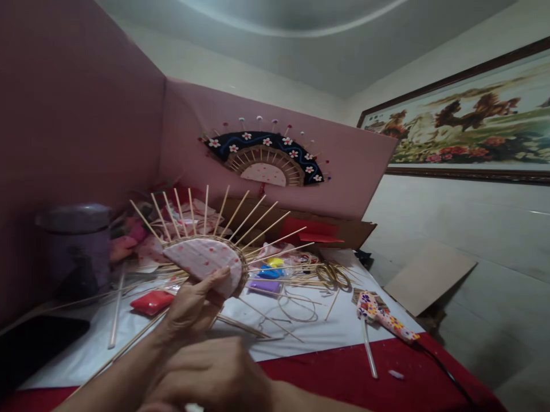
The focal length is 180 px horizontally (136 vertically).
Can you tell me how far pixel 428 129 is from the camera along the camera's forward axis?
137.9 centimetres

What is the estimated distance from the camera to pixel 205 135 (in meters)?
0.533

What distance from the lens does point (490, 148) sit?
102.7cm

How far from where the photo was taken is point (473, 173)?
109.5cm

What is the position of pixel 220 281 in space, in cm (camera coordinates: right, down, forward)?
(-8.4, 15.6, 28.3)

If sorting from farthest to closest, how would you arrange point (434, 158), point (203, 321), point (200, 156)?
point (434, 158) > point (200, 156) > point (203, 321)

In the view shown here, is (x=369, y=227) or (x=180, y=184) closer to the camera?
(x=180, y=184)

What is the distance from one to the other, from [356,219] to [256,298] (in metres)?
0.518

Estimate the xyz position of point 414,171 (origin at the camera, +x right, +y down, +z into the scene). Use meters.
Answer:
(1.167, -0.387, 1.427)

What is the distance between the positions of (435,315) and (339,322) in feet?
4.465

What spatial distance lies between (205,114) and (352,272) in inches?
31.02

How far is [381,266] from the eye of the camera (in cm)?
157.0

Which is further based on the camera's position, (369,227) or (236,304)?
(369,227)

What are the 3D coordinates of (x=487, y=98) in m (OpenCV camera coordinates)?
(1.344, -0.905, 1.056)

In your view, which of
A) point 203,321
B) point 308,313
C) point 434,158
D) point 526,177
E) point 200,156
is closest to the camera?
point 203,321

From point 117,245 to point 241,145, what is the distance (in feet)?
1.493

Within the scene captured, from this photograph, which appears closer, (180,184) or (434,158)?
(180,184)

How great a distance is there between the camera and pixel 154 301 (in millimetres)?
332

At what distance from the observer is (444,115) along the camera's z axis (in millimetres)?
1273

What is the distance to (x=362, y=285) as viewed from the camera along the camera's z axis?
49.9 cm

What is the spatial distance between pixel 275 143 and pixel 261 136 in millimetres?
51

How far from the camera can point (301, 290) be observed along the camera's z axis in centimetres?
43.9

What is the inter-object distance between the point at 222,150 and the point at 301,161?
0.249 metres
